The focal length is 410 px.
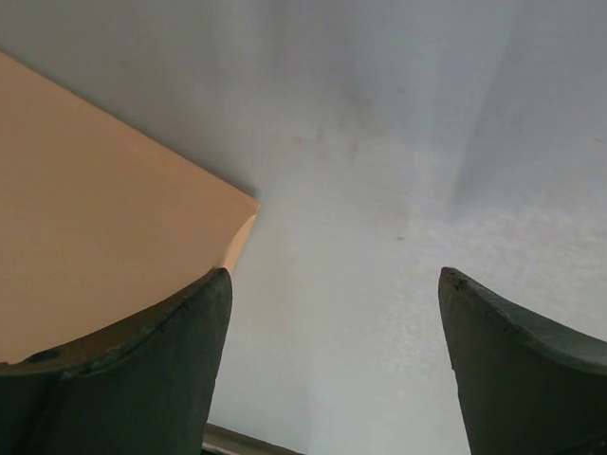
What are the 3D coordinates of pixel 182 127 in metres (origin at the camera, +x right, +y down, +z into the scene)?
(-0.050, -0.042, 0.176)

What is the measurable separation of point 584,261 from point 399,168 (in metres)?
0.080

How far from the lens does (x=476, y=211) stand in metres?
0.151

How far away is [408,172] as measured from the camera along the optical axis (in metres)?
0.152

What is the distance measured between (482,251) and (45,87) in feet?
0.646

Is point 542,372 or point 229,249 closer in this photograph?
point 542,372

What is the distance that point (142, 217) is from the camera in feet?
0.578

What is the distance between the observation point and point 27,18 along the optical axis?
17.2 centimetres

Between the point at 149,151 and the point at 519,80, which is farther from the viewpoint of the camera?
the point at 149,151

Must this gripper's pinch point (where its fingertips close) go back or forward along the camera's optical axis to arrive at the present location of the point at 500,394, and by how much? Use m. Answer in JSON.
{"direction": "back", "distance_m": 0.059}

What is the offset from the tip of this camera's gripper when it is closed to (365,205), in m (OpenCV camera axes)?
(0.014, -0.028, 0.017)

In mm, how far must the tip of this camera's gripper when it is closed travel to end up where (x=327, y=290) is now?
54

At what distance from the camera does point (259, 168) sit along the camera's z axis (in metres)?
0.174

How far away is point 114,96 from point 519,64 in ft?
0.517

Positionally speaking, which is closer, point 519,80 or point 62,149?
point 519,80

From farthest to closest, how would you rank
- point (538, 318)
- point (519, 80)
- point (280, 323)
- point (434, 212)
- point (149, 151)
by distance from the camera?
point (280, 323), point (149, 151), point (434, 212), point (519, 80), point (538, 318)

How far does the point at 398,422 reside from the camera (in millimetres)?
245

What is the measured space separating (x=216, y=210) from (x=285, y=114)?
0.054m

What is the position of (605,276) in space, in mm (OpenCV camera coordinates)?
(117, 19, 147)

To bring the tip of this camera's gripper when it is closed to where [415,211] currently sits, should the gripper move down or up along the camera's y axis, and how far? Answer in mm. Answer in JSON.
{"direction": "up", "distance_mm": 25}

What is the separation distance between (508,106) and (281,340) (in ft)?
0.560

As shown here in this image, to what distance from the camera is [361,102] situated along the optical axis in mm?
143

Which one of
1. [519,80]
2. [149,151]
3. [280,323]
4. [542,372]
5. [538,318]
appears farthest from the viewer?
[280,323]

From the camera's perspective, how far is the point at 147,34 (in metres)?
0.158

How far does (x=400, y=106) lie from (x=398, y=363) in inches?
5.45

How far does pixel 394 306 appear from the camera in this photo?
0.632 ft

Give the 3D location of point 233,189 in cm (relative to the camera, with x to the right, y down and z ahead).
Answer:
(-3.0, -1.7, 18.4)
